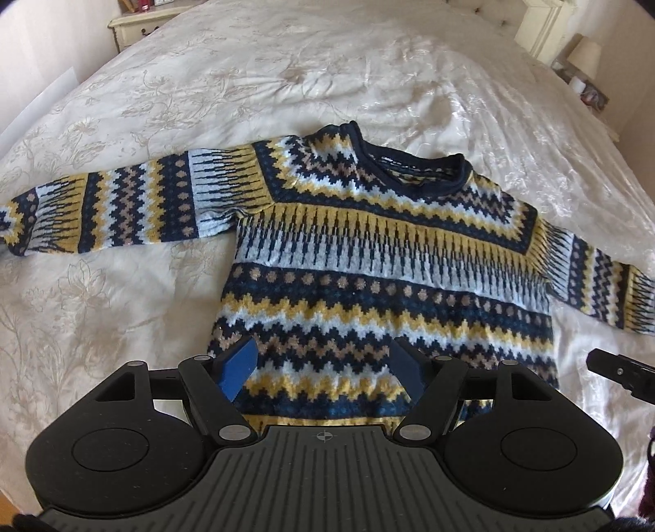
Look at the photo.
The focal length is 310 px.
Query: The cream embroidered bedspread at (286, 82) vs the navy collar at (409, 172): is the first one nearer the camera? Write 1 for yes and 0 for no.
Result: 0
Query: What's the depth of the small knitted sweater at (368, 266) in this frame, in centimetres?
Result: Approximately 30.7 cm.
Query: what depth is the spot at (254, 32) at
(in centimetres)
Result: Approximately 57.4 cm.
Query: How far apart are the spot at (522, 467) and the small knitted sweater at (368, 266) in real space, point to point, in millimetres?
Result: Approximately 269 mm.
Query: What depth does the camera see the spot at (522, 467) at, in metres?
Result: Approximately 0.043 m.
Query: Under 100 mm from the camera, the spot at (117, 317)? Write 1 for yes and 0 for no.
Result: 0
